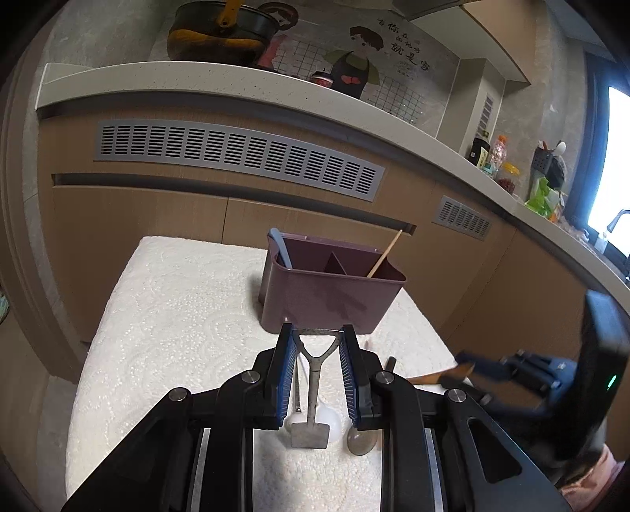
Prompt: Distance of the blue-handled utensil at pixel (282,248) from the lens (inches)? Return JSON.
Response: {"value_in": 11.9}

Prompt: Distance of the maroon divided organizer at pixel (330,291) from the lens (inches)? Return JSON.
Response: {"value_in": 11.2}

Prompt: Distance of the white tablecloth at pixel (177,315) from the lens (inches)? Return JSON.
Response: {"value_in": 10.7}

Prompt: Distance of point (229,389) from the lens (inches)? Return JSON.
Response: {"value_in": 2.8}

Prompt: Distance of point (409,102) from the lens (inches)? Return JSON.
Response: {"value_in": 34.1}

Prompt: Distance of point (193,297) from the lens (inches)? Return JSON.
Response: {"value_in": 12.1}

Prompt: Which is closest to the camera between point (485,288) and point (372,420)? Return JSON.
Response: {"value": "point (372,420)"}

